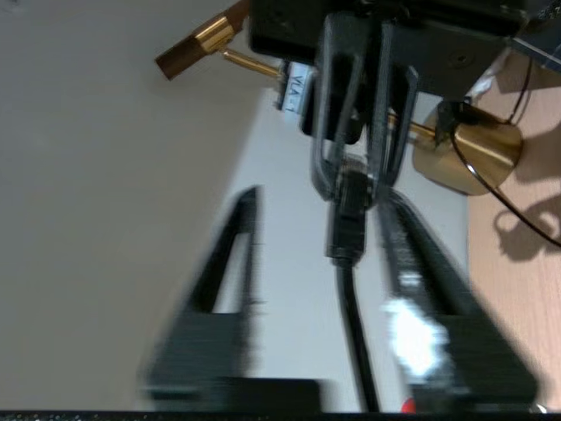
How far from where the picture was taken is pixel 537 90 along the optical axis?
19.23 inches

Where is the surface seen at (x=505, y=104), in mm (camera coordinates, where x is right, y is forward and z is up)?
(325, 539, 153)

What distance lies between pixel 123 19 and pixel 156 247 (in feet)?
1.067

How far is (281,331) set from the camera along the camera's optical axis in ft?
1.340

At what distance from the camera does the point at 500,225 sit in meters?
0.499

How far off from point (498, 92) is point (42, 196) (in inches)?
24.29

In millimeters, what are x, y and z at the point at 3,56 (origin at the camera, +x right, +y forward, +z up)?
(-315, 432, 175)

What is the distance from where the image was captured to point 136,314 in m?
0.368

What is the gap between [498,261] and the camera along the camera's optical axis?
19.07 inches

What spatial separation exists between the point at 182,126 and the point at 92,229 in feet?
0.542

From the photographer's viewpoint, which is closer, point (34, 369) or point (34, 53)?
point (34, 369)

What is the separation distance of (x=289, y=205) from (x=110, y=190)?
0.207 meters

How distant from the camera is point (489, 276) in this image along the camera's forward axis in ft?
1.619

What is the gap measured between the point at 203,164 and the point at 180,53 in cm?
13.5

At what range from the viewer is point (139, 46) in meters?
0.501

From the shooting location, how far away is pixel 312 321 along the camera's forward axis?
0.425m

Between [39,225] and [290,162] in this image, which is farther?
[290,162]

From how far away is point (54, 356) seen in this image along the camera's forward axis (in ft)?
1.090

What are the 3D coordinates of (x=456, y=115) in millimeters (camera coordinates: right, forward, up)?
(224, 476, 121)

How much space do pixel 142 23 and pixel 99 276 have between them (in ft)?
1.156
